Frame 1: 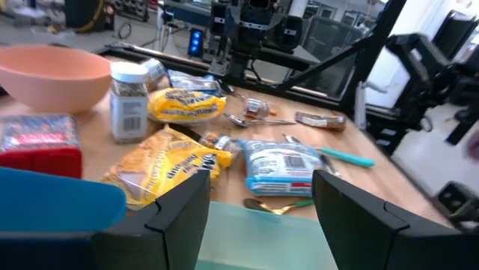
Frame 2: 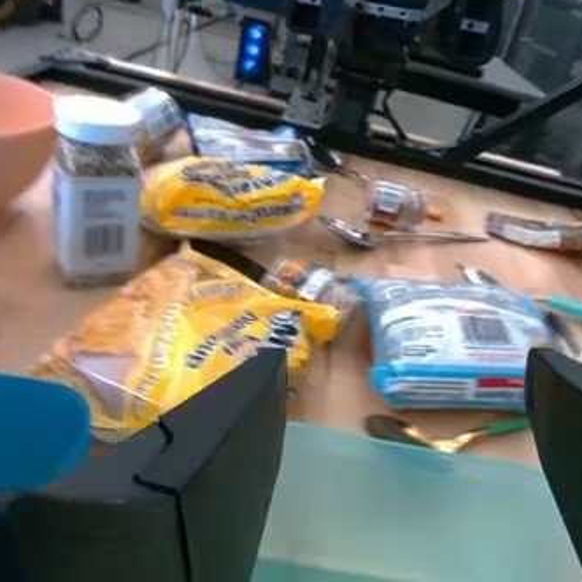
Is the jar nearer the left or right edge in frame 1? Left.
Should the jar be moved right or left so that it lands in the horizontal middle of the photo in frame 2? Right.
